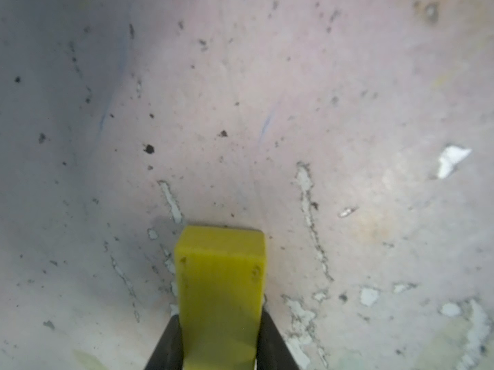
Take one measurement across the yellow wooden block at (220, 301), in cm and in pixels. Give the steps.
Physical size: about 2.8 cm
Edge pixels: (178, 301), (262, 301)
Size in the image = 262 - 178 = 84 px
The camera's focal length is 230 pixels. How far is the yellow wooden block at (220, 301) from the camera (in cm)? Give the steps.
Distance = focal length * physical size / size in the image = 230 * 2.8 / 84 = 7.7 cm
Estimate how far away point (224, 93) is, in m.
0.065
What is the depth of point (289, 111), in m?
0.064
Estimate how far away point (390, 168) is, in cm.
6.4
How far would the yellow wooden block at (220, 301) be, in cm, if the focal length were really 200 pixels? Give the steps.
Distance = focal length * physical size / size in the image = 200 * 2.8 / 84 = 6.7 cm
